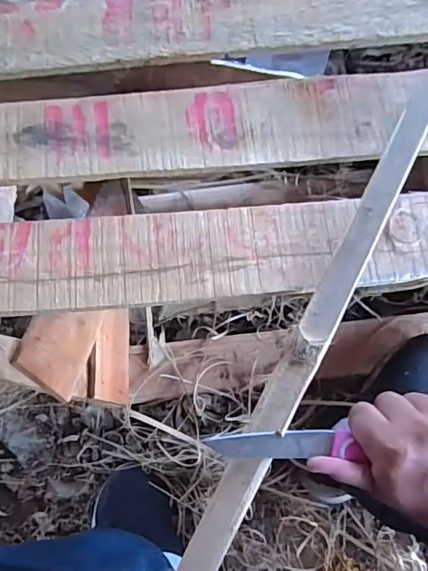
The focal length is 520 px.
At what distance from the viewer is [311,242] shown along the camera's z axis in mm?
439

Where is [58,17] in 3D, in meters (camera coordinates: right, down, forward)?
(-0.145, -0.237, 0.533)

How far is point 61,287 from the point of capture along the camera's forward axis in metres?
0.41

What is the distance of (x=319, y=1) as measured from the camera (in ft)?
1.77

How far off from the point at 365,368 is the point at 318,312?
38.5 cm

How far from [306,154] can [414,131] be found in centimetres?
8.7

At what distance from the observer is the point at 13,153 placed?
468 mm

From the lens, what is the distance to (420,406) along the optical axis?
1.190ft

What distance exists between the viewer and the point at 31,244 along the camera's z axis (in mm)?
421

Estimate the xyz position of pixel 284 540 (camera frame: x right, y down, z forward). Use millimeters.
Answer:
(96, 345, 653)

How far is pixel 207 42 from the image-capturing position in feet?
1.72

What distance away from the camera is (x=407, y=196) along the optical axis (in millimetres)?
464

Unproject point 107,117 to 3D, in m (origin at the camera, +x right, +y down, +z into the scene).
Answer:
(-0.094, -0.138, 0.488)

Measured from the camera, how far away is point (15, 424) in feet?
2.29

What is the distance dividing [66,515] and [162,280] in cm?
42.1

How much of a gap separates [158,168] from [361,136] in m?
0.18

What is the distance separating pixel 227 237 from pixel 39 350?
10.05 inches
